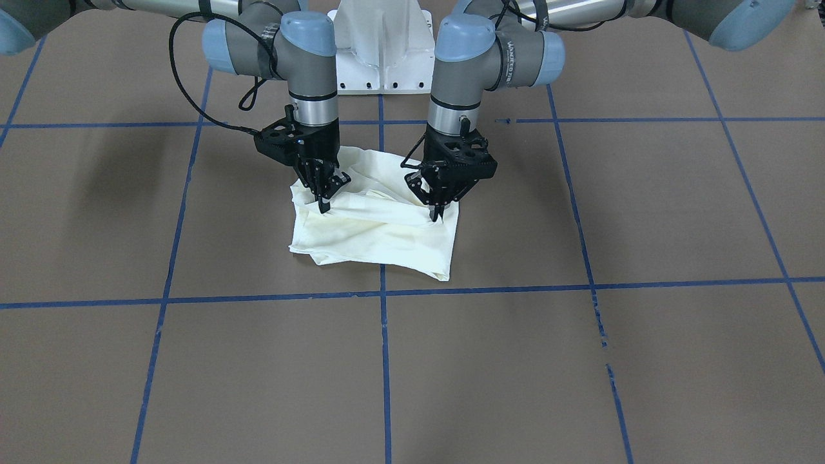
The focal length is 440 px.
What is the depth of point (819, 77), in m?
1.13
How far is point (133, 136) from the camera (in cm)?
95.3
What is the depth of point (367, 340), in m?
0.79
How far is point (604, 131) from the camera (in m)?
1.02
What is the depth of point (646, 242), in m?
0.90
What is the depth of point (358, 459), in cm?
72.0
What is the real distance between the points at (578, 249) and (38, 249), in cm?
103.5
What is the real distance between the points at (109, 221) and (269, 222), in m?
0.30
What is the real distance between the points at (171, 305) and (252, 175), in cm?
29.6
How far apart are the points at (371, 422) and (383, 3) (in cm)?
79.2
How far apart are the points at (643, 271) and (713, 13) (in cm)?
45.9
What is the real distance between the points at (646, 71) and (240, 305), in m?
1.08
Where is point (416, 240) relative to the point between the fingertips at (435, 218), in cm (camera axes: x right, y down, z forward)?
-3.4, 4.1, 3.7
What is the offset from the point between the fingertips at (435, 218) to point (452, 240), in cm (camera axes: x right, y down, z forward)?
3.8, 4.0, 7.2
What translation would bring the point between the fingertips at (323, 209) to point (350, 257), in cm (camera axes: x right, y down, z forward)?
5.0, 9.0, -0.1
